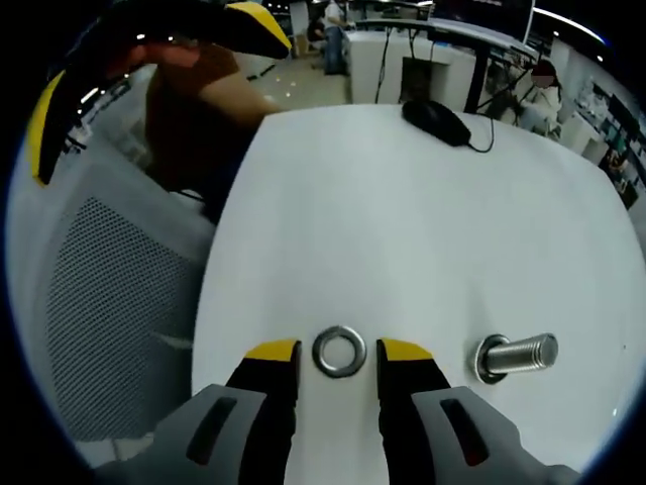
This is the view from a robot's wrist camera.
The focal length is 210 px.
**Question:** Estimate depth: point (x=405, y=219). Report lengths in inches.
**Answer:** Approximately 7.0 in

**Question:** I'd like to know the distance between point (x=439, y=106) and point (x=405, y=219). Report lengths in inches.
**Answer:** Approximately 8.1 in

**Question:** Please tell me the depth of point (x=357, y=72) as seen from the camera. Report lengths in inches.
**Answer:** Approximately 55.0 in

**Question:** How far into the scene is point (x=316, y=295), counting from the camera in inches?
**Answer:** Approximately 6.0 in

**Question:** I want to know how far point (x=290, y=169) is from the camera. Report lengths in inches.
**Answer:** Approximately 8.9 in

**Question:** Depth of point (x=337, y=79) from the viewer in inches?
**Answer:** Approximately 97.8 in

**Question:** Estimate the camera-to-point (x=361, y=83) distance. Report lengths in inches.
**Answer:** Approximately 58.4 in

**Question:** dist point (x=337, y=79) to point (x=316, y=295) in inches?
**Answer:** Approximately 135.5 in

